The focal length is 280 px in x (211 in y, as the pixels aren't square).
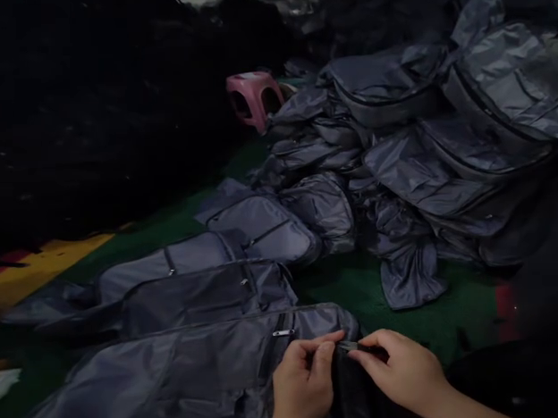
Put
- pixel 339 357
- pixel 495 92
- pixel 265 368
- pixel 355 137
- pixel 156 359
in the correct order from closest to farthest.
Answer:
1. pixel 339 357
2. pixel 265 368
3. pixel 156 359
4. pixel 495 92
5. pixel 355 137

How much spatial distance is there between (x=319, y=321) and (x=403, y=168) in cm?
82.7

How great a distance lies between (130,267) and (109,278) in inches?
3.46

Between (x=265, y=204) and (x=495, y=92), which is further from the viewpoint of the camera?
(x=265, y=204)

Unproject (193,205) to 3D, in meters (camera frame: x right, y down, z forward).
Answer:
(-0.392, -0.005, 1.597)

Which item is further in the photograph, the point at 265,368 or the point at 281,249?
the point at 281,249

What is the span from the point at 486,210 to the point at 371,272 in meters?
0.54

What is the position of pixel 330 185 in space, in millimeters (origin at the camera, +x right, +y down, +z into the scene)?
(211, -130, 1197)

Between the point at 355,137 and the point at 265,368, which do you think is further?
the point at 355,137

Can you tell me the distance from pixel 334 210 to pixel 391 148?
37.7cm

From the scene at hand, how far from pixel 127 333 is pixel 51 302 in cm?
53.3

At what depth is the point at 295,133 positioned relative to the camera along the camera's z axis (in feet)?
5.38

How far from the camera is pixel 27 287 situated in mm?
1422

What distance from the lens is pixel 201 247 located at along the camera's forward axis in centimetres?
117.7

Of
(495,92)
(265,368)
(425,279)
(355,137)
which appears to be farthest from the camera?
(355,137)

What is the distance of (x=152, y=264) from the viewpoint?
3.868ft

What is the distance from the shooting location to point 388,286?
3.207 ft

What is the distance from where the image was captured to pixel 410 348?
25.1cm

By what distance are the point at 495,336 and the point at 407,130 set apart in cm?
103.0

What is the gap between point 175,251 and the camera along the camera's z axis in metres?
1.22

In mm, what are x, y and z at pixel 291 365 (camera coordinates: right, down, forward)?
(8, 219, 275)

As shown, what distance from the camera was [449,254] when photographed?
3.228ft

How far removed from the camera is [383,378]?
0.789 ft
